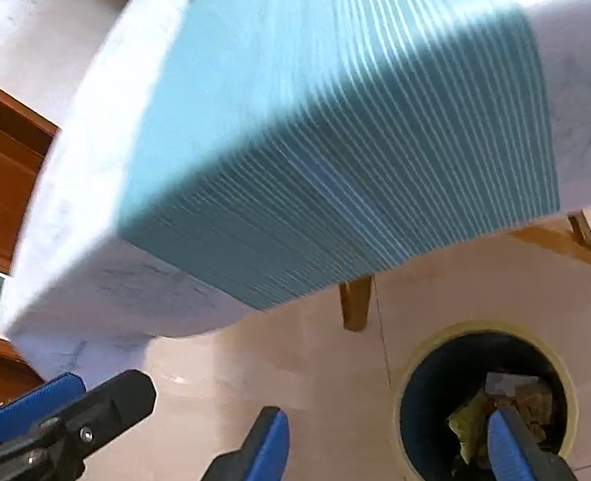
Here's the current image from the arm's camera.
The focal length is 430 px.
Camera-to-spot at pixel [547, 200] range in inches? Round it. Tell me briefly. Close to 8 inches.
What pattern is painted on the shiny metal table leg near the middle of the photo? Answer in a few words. None; the leg is brown wood.
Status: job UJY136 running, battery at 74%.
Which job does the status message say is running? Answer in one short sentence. Job UJY136 is running.
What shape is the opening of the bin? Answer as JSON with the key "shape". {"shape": "round"}
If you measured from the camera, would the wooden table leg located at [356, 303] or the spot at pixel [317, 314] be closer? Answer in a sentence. The nearer one is the wooden table leg located at [356, 303].
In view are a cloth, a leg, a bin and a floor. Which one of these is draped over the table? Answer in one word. Cloth
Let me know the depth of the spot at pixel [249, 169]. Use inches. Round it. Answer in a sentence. Its depth is about 8 inches.
